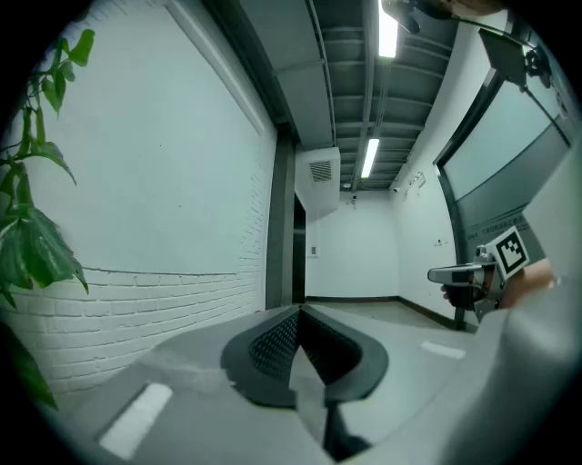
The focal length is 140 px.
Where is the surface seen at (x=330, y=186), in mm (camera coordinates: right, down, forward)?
(782, -1022, 2770)

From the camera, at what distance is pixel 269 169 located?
67.78 inches

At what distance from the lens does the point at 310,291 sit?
356.6 cm

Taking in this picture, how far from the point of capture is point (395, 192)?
3176 mm

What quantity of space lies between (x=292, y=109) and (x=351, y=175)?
7.660ft

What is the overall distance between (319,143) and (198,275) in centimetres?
236.8

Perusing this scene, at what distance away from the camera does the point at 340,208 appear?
384.5cm

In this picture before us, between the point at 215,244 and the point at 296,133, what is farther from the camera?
the point at 296,133

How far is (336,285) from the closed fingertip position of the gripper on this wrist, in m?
3.769

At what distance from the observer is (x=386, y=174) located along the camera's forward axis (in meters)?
3.009

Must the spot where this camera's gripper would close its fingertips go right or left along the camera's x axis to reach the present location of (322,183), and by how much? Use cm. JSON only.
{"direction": "right", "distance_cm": 58.2}

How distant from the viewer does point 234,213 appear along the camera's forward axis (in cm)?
107.7

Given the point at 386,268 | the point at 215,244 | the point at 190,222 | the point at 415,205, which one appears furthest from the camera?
the point at 386,268

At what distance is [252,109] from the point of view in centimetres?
112.5

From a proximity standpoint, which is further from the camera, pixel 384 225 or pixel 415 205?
pixel 384 225

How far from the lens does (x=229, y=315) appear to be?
3.107 ft

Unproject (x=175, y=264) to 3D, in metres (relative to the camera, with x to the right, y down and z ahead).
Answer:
(-0.629, 0.160, 0.588)

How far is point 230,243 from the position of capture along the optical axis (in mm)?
1033

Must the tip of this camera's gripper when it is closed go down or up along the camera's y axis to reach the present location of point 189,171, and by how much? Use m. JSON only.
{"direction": "up", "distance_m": 0.433}

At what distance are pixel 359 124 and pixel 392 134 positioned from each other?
2.489 ft

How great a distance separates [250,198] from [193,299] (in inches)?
39.48

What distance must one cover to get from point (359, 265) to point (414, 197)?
2.110 meters

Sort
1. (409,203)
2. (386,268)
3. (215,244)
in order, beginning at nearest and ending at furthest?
(215,244) → (409,203) → (386,268)

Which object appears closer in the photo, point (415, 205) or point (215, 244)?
point (215, 244)

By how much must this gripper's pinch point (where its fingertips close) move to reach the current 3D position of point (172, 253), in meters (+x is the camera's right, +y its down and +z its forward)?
(-0.642, 0.047, 0.468)

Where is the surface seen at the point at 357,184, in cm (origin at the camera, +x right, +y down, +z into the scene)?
(183.1, -142.8, 358.8)

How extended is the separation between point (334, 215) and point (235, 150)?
3272 millimetres
